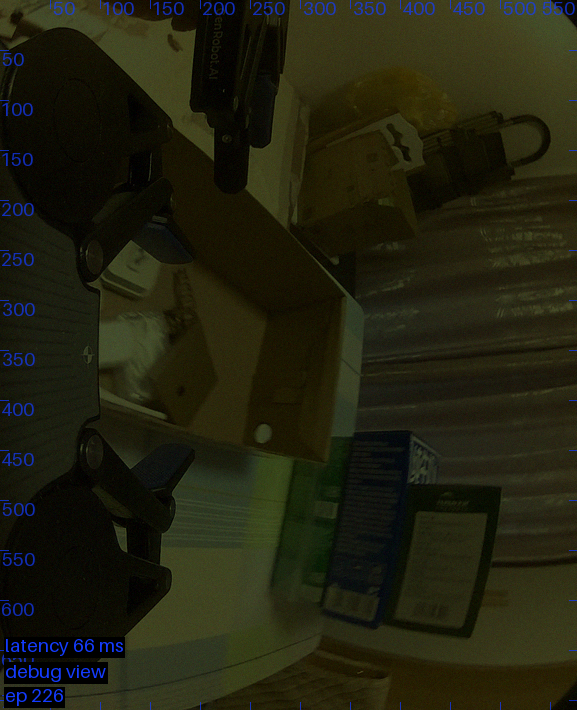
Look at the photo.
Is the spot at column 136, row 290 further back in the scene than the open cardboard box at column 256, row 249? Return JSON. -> {"estimate": false}
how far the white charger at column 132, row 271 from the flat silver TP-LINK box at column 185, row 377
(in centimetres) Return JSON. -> {"estimate_cm": 11.9}
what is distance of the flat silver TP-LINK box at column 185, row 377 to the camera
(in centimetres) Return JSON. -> {"estimate_cm": 33.1}
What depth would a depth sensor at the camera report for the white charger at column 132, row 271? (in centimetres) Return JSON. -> {"estimate_cm": 29.1}
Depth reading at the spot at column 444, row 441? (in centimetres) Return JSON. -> {"estimate_cm": 125.1}
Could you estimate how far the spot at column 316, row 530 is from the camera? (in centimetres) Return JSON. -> {"estimate_cm": 42.5}
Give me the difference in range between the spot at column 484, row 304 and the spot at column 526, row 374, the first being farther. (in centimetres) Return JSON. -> {"estimate_cm": 24.5}
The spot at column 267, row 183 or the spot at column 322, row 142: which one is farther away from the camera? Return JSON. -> {"estimate": "spot at column 322, row 142"}
